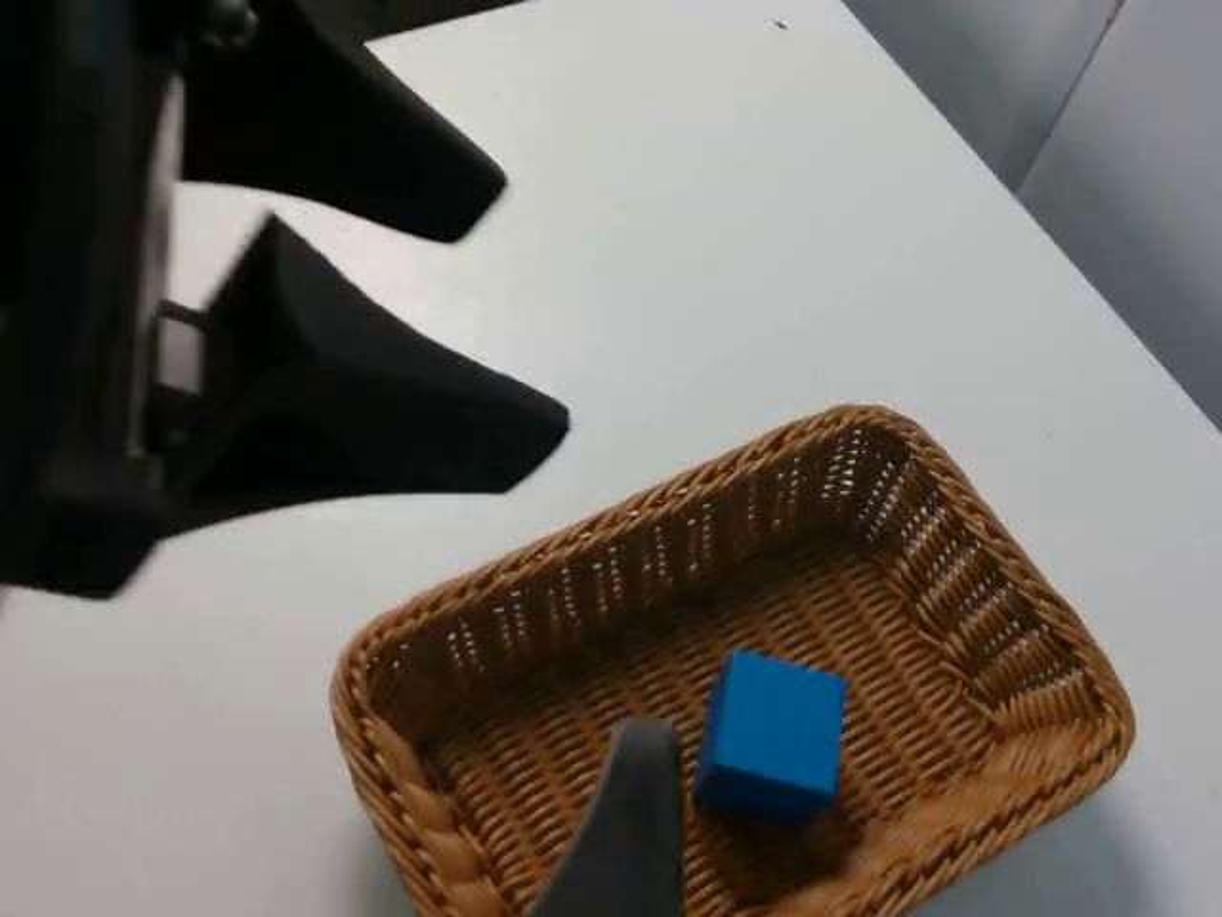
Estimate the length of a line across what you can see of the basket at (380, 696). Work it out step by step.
Physical span ~ 30.3 cm
Edges: (399, 878), (1043, 577)
Apparent span = sqrt((1043 - 399)**2 + (878 - 577)**2) = 711 px
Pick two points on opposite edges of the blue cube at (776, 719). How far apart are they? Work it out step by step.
Physical span ~ 6.6 cm
Edges: (759, 815), (788, 661)
Apparent span = sqrt((788 - 759)**2 + (815 - 661)**2) = 157 px
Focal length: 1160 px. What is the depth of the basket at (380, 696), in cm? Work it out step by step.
Depth = focal length * physical span / apparent span = 1160 * 30.3 / 711 = 49.4 cm
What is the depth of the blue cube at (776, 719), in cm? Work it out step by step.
Depth = focal length * physical span / apparent span = 1160 * 6.6 / 157 = 48.8 cm
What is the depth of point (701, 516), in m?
0.53
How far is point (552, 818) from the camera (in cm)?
49.6
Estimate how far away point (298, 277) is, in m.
0.16
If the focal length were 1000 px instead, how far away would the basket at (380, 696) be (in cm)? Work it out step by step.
Depth = focal length * physical span / apparent span = 1000 * 30.3 / 711 = 42.6 cm
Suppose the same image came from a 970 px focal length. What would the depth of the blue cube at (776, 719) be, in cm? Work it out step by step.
Depth = focal length * physical span / apparent span = 970 * 6.6 / 157 = 40.8 cm
